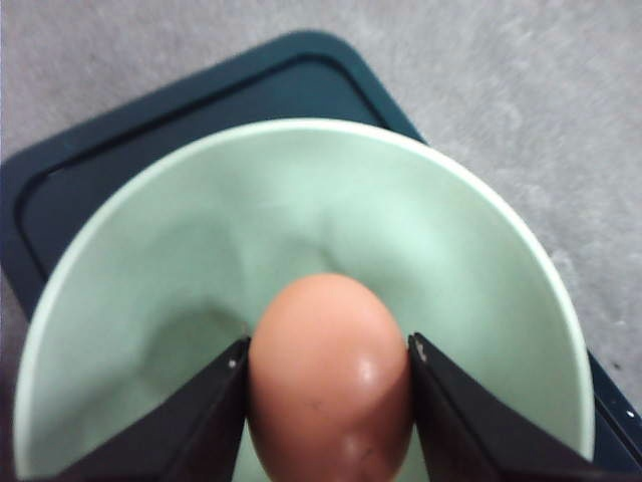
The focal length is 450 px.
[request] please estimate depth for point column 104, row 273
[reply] 12.1 centimetres
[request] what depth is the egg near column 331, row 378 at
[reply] 9.5 centimetres
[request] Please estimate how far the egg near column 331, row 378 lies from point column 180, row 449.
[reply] 3.2 centimetres
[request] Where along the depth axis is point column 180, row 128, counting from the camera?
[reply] 19.2 centimetres
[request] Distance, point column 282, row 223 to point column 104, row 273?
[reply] 5.8 centimetres
